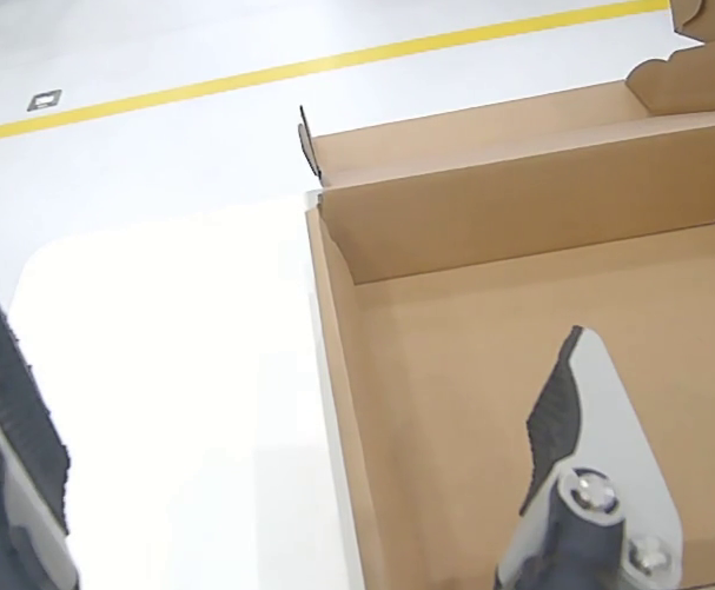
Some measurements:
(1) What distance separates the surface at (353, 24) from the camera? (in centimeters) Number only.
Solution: 214.1
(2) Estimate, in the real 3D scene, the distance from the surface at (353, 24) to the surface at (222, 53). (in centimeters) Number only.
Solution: 51.1
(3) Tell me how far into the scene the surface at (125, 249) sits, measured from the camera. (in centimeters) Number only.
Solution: 41.3
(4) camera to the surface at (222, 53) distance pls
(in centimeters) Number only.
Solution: 211.3
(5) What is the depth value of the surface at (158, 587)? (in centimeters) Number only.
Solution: 25.5
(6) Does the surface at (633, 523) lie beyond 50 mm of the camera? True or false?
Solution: true
